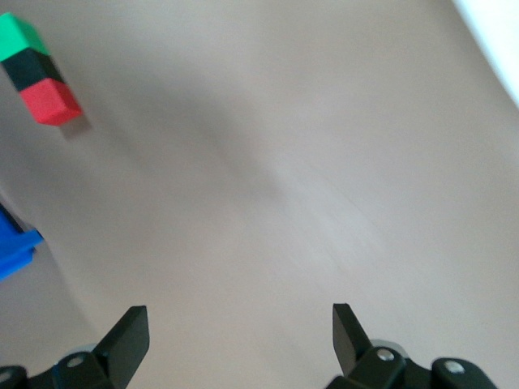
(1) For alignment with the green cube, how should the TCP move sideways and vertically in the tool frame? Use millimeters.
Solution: 227 millimetres left, 200 millimetres up
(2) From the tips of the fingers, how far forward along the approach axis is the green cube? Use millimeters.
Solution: 171 millimetres
